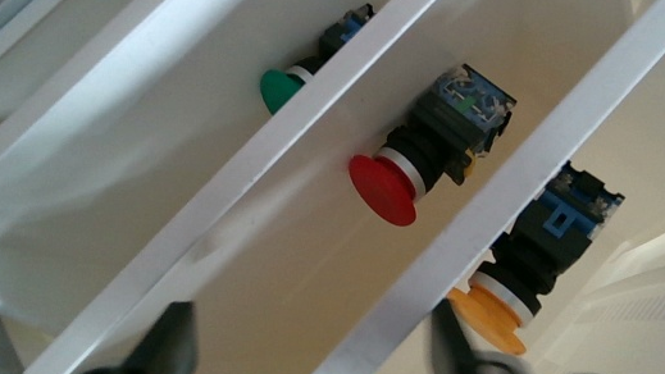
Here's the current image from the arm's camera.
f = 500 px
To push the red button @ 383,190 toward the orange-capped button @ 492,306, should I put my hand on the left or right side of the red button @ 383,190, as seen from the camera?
left
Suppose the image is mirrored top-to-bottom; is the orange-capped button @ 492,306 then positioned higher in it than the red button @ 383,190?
yes
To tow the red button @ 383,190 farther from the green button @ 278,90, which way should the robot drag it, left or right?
right
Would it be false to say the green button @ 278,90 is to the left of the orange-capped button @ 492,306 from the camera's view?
no
